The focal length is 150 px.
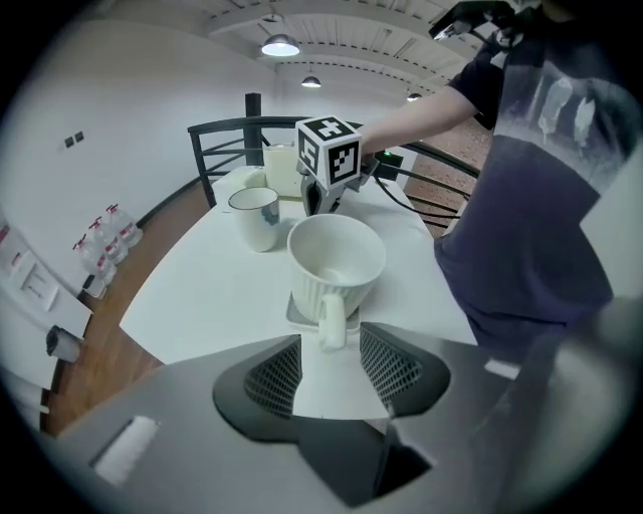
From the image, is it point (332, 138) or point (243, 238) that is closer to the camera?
point (332, 138)

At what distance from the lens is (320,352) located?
6.04 inches

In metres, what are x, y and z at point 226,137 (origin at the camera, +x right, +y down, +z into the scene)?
(-1.533, -1.834, 1.771)

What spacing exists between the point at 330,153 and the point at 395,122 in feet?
0.594

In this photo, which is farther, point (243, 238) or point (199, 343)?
point (243, 238)

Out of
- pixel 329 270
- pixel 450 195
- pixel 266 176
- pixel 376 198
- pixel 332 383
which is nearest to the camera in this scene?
pixel 332 383

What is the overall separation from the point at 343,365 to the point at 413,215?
428 millimetres

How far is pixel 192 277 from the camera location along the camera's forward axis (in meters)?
0.189

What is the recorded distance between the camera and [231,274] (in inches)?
8.15

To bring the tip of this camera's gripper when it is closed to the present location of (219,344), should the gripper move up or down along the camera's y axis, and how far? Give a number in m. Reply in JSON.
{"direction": "down", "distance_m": 0.051}

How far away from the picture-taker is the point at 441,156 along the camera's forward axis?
27.68 inches

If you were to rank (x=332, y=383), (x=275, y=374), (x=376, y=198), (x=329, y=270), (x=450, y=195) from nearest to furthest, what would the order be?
(x=275, y=374), (x=332, y=383), (x=329, y=270), (x=376, y=198), (x=450, y=195)

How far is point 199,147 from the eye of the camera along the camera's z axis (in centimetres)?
79.9

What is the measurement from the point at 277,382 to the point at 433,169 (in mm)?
4999

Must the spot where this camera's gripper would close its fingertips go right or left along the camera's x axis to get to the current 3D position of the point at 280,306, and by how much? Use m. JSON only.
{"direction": "left", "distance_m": 0.065}

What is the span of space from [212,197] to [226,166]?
4.116 ft

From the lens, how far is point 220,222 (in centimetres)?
28.4

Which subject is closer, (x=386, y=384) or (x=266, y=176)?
(x=386, y=384)

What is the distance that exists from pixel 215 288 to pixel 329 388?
193 mm

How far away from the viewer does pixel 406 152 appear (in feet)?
11.092

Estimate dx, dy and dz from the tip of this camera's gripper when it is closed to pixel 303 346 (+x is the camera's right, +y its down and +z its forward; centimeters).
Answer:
(-3.2, 5.2, 4.6)

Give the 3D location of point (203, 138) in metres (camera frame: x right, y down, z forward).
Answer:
(-1.697, -1.631, 1.468)

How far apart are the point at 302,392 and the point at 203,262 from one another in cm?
23.6

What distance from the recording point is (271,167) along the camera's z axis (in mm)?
315

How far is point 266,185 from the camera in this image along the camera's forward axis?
1.176 ft

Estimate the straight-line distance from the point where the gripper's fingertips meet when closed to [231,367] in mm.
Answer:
76

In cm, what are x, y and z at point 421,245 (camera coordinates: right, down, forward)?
(22.2, -2.1, 31.6)
